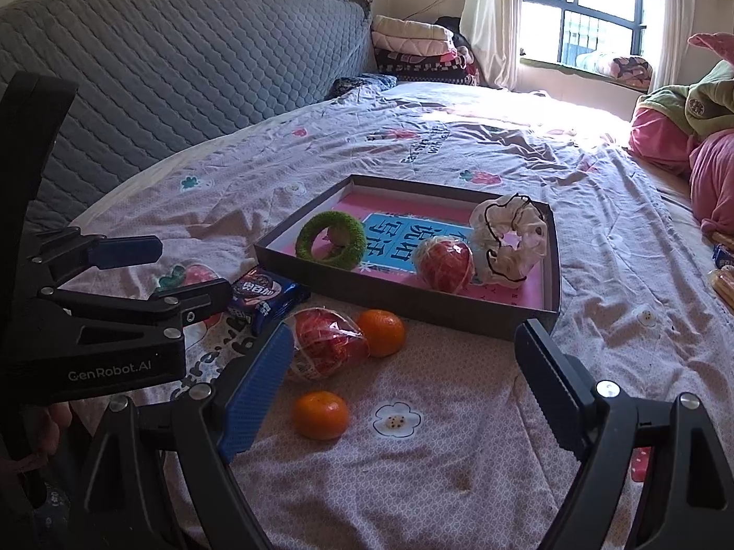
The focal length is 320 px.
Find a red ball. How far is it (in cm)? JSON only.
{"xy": [442, 259], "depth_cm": 26.9}
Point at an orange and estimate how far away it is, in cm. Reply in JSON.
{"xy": [384, 332], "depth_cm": 23.1}
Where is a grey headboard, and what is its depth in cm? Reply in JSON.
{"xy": [175, 61], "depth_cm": 59.3}
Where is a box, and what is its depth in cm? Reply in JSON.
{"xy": [483, 315], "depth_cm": 25.2}
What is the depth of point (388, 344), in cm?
23.0
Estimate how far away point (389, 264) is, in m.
0.34
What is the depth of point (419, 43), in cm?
173.1
